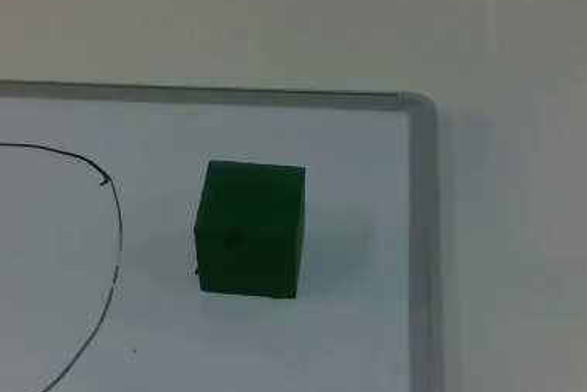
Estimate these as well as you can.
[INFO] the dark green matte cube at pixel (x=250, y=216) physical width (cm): 5.1
